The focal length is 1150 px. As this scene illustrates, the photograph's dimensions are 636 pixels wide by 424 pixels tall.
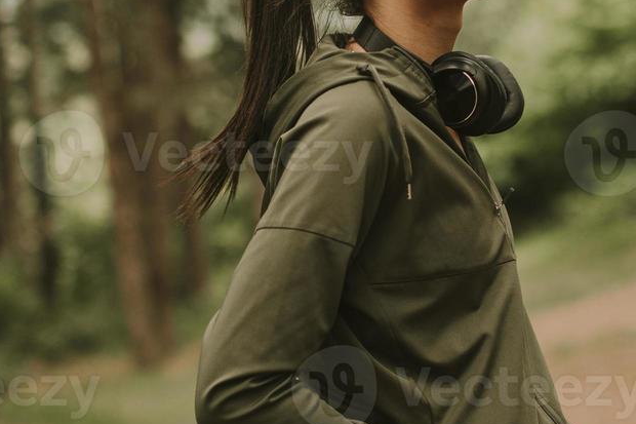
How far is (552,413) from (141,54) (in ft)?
71.0

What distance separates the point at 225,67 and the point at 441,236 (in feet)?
64.1

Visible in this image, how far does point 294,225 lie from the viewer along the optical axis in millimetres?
1757

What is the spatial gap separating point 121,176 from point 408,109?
1712 cm

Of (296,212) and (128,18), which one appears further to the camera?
(128,18)

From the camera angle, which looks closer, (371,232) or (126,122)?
(371,232)

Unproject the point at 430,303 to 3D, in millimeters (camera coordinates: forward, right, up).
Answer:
(1895, 187, -151)

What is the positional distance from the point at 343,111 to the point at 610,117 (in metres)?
32.1

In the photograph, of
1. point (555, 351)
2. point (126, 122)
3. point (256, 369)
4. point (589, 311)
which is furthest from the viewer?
point (126, 122)

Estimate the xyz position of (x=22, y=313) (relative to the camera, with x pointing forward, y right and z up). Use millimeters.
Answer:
(22883, -5725, -1966)

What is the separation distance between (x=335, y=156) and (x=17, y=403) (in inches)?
498

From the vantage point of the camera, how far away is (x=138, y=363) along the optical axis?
19057 millimetres

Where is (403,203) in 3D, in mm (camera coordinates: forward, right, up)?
(1881, 142, 14)

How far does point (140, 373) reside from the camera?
18.6 metres

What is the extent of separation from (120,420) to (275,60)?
36.7ft

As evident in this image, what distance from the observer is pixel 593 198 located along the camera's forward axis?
3144cm

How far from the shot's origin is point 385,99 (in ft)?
6.12

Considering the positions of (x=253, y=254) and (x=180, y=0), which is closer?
(x=253, y=254)

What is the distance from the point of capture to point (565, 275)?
2170 centimetres

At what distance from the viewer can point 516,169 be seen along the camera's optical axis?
34.4 metres

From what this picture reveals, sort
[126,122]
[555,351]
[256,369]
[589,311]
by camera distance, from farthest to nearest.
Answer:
1. [126,122]
2. [589,311]
3. [555,351]
4. [256,369]

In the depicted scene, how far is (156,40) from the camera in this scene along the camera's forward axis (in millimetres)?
18236

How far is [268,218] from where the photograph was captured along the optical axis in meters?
1.80
